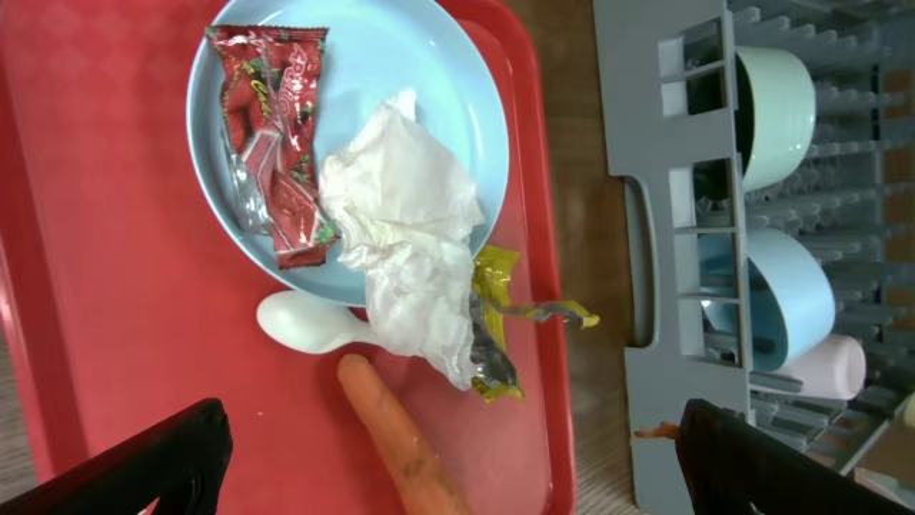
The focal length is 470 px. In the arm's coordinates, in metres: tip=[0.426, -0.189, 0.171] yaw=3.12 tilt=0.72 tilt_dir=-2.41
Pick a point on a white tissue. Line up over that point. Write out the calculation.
White tissue: pixel (398, 186)
Going straight down, the gripper lands at: (276, 323)
Error right in the picture ~ 0.047 m
Error up in the picture ~ 0.069 m
Picture right, in the arm's axes = (cos(yaw), sin(yaw)) = (cos(3.12), sin(3.12)) = (-1.000, 0.022)
Picture up, in the arm's axes = (-sin(yaw), cos(yaw)) = (-0.022, -1.000)
Move = error right * picture right + error up * picture up = 0.047 * (-1.000, 0.022) + 0.069 * (-0.022, -1.000) = (-0.049, -0.068) m
Goal = tip + move = (0.426, -0.189) + (-0.049, -0.068) = (0.377, -0.257) m
Length of the move = sqrt((-0.049)**2 + (-0.068)**2) = 0.084 m
Lined up to begin with (within 0.02 m)? 0.084 >= 0.02, so no
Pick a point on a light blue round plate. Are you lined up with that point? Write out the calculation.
Light blue round plate: pixel (402, 47)
Going straight down, the gripper lands at: (276, 323)
Error right in the picture ~ 0.069 m
Error up in the picture ~ 0.162 m
Picture right, in the arm's axes = (cos(yaw), sin(yaw)) = (cos(3.12), sin(3.12)) = (-1.000, 0.022)
Picture up, in the arm's axes = (-sin(yaw), cos(yaw)) = (-0.022, -1.000)
Move = error right * picture right + error up * picture up = 0.069 * (-1.000, 0.022) + 0.162 * (-0.022, -1.000) = (-0.073, -0.160) m
Goal = tip + move = (0.426, -0.189) + (-0.073, -0.160) = (0.353, -0.349) m
Length of the move = sqrt((-0.073)**2 + (-0.160)**2) = 0.176 m
Lined up (within 0.02 m)? 0.176 >= 0.02, so no
